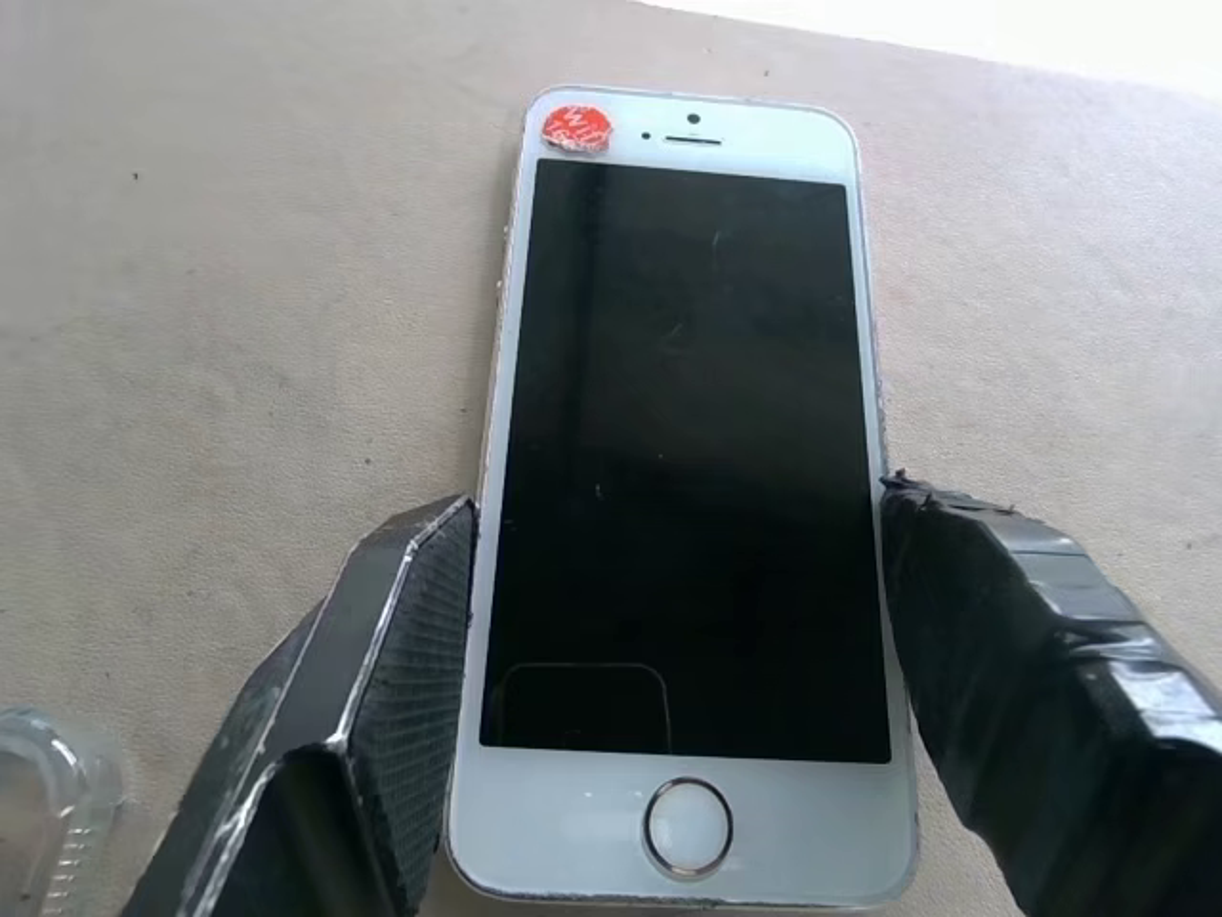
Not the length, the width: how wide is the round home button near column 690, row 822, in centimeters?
~1.0 cm
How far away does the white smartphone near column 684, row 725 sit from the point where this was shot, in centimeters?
~9.0 cm
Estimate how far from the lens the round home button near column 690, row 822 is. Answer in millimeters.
~85 mm
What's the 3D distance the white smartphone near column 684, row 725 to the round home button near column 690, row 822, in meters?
~0.011 m
